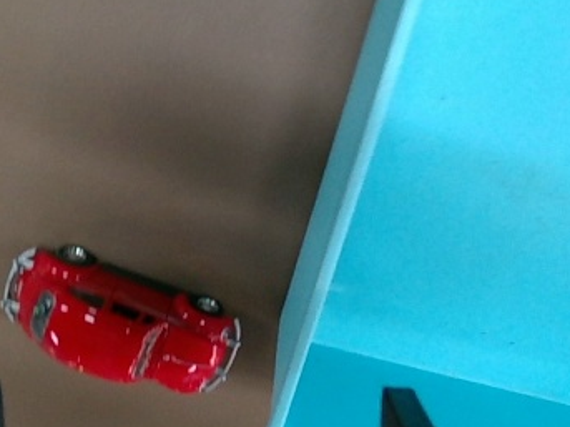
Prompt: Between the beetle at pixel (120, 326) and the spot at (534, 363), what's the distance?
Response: 21.0 cm

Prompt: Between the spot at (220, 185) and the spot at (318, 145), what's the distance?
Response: 5.0 cm

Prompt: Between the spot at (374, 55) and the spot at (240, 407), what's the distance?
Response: 20.7 cm

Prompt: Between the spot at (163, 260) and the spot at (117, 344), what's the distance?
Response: 4.9 cm

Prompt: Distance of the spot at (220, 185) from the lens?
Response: 30.8 cm

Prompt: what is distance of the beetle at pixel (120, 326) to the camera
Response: 29.1 cm

